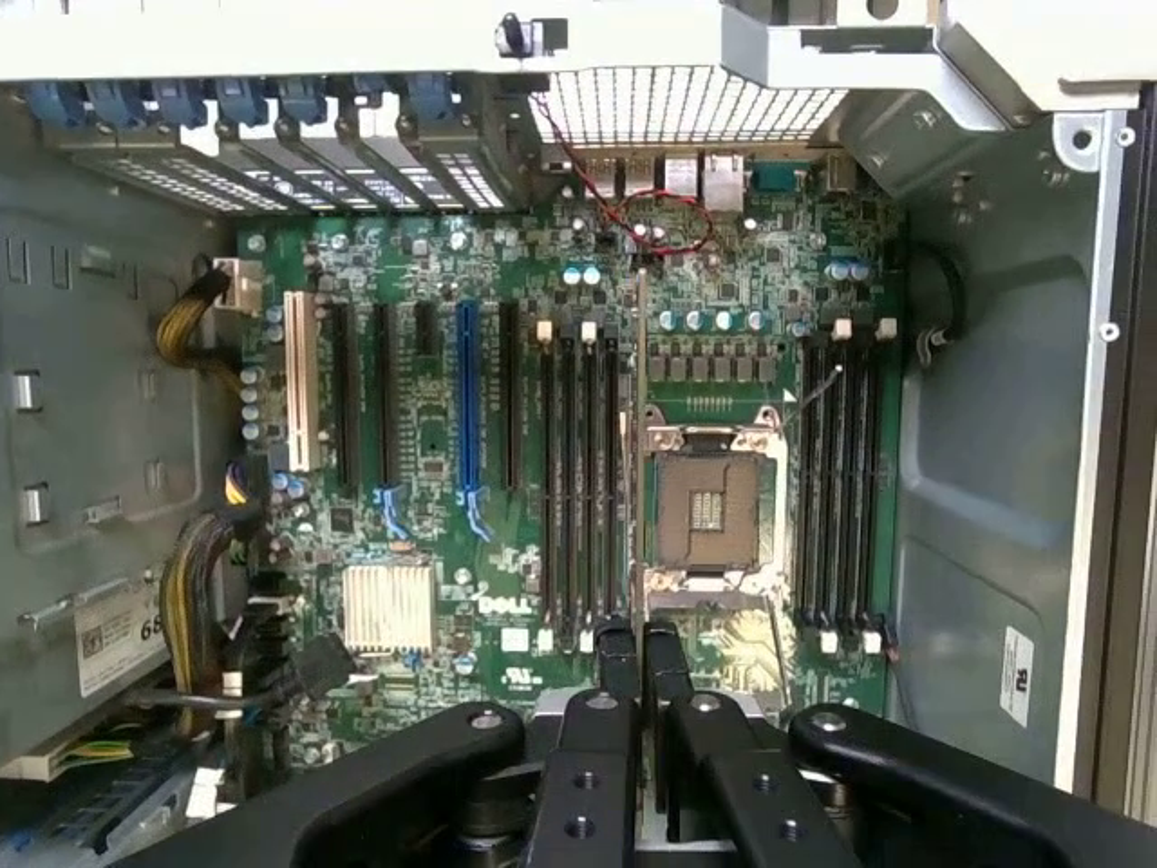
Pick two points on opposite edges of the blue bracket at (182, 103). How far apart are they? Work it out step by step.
Physical span ≈ 1.4 cm
Opposite edges: (158, 103), (203, 103)
Span in the image = 203 − 158 = 45 px
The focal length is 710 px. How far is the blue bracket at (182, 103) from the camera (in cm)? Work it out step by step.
Depth = focal length × physical span ÷ span in the image = 710 × 1.4 ÷ 45 = 22.1 cm
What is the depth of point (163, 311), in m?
0.31
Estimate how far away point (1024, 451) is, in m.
0.23
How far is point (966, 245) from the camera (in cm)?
27.6
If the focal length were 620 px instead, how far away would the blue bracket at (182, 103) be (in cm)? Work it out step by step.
Depth = focal length × physical span ÷ span in the image = 620 × 1.4 ÷ 45 = 19.3 cm
